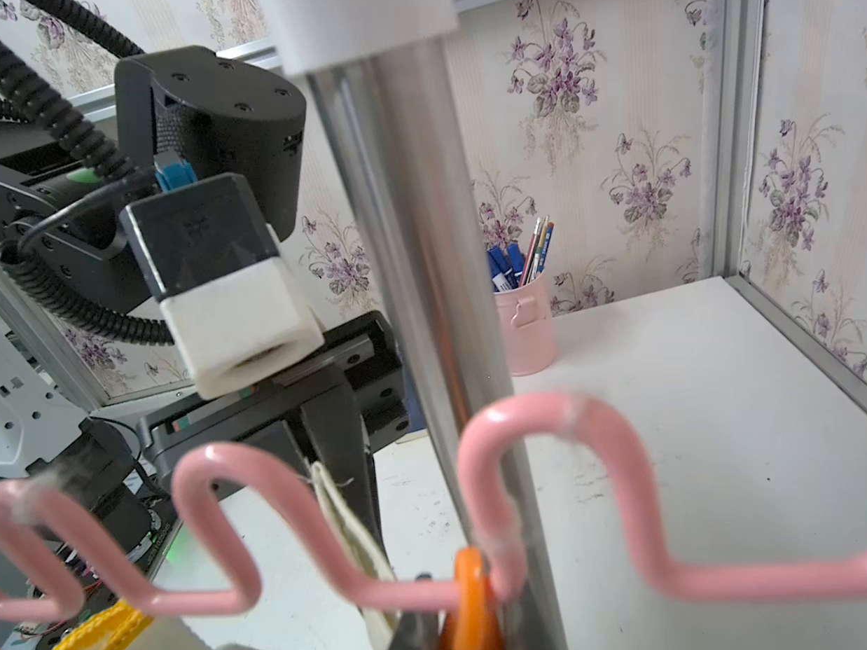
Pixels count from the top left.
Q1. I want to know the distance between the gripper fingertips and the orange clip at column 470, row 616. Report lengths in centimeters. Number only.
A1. 2.1

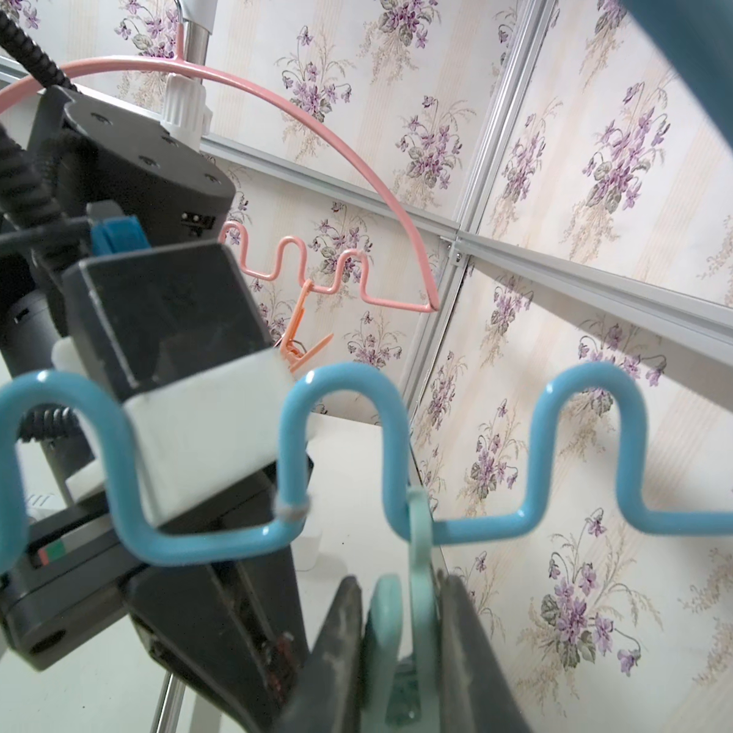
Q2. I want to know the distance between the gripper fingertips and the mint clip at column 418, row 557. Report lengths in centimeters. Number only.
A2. 2.3

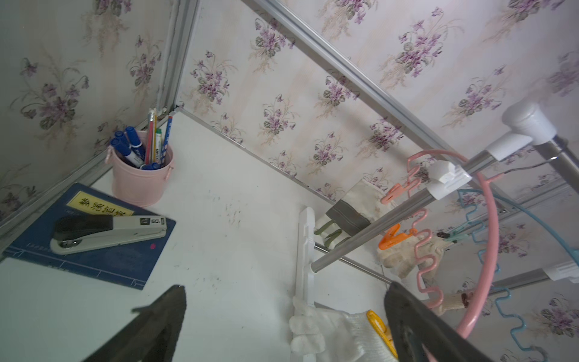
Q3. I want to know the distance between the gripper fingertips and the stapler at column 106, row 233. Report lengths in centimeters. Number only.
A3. 36.9

